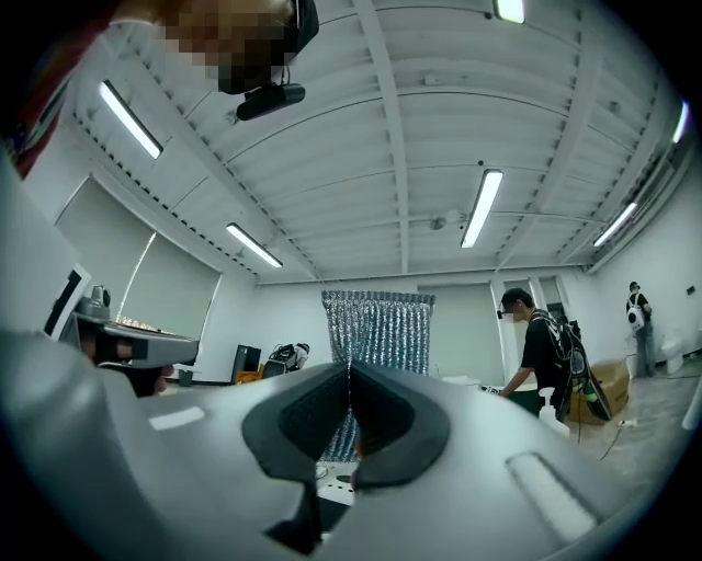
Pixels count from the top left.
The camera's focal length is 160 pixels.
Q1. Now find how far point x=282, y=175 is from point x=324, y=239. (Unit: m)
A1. 1.18

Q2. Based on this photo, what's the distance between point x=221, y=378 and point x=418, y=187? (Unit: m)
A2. 4.96

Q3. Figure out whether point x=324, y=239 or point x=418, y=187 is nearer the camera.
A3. point x=418, y=187

